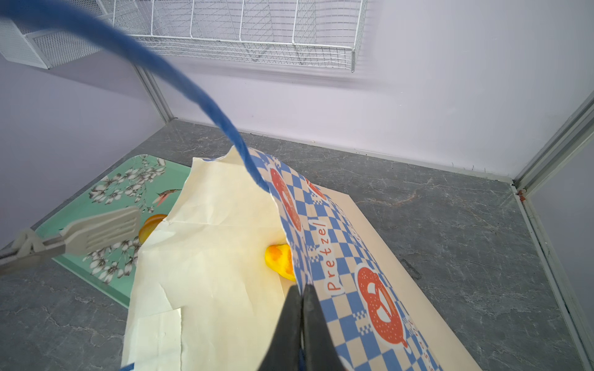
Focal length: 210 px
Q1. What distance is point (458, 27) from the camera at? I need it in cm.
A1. It's roughly 40.5 centimetres from the lens.

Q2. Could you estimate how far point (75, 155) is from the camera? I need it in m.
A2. The depth is 0.627 metres.

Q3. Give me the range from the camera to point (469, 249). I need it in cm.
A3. 41.6 centimetres from the camera.

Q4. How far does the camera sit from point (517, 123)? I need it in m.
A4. Looks like 0.472 metres.

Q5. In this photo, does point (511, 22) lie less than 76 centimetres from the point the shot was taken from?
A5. yep

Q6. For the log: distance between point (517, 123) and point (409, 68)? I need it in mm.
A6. Roughly 270 millimetres.

